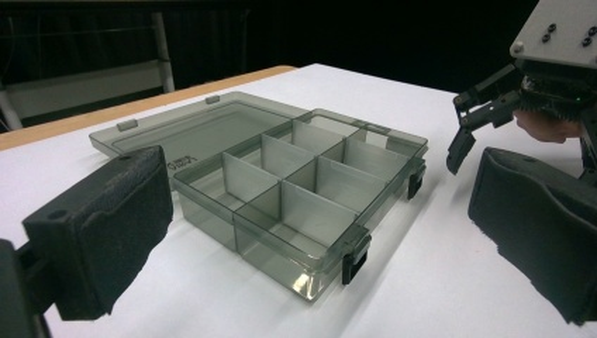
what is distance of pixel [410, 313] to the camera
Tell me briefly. Seen from the camera, pixel [410, 313] lies at a depth of 18.4 cm.
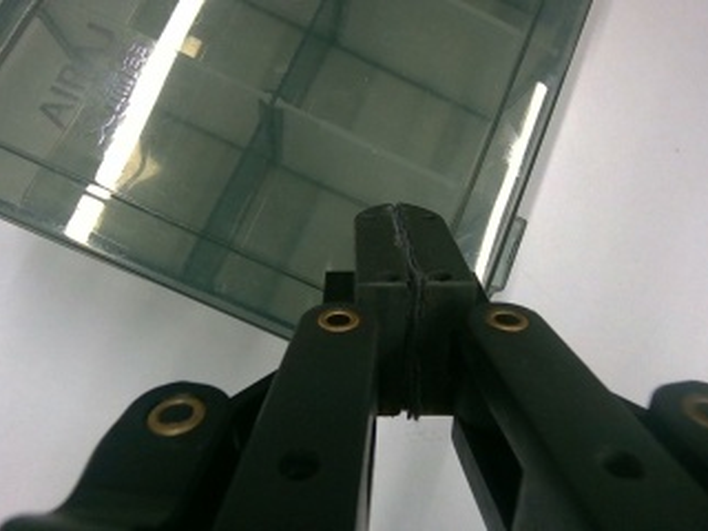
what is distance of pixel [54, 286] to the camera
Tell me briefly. Seen from the camera, pixel [54, 286] lies at a depth of 14.2 cm.
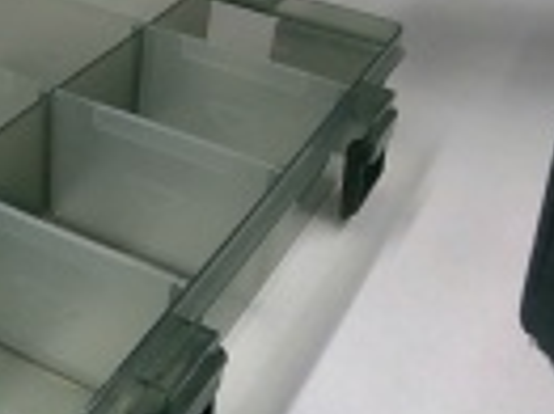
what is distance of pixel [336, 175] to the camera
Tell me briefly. Seen from the camera, pixel [336, 175] lies at a depth of 27.8 cm.
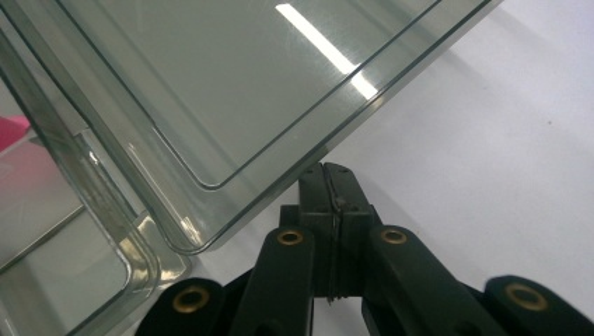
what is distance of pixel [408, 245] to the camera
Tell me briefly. Seen from the camera, pixel [408, 245] lies at a depth of 6.6 cm.
